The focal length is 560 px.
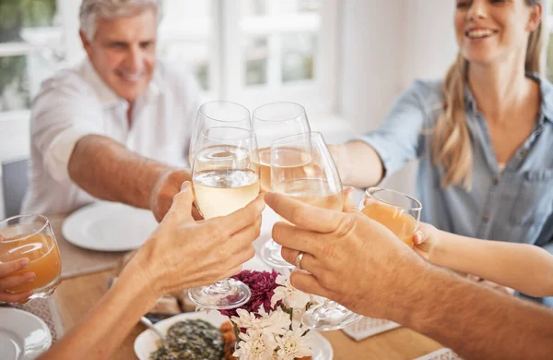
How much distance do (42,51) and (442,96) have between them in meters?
2.08

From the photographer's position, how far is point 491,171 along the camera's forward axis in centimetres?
195

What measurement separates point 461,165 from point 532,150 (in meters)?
0.23

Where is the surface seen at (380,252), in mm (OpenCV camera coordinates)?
(167, 116, 899)

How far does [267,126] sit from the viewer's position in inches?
39.6

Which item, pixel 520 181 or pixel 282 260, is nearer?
pixel 282 260

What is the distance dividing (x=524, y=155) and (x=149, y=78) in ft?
4.78

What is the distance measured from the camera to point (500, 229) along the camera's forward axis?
1963mm

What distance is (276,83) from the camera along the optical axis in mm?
3574

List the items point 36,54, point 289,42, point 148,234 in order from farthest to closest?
point 289,42, point 36,54, point 148,234

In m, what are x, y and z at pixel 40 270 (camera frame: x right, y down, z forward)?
(-0.46, 0.18, 1.09)

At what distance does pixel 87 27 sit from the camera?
7.02 feet

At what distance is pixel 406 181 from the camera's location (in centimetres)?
330

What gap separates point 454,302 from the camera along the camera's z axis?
928 mm

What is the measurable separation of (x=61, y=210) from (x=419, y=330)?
5.53ft

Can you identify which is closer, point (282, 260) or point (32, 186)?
point (282, 260)

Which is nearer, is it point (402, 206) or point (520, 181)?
point (402, 206)

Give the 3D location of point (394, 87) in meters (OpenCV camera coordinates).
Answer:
(0.73, -0.57, 3.46)

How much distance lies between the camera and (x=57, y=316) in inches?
49.6

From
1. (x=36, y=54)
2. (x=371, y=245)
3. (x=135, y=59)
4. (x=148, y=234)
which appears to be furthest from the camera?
(x=36, y=54)

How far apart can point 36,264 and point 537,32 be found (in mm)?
1746

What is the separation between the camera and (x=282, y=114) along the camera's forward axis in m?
1.03

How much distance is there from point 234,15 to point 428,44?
1128 millimetres
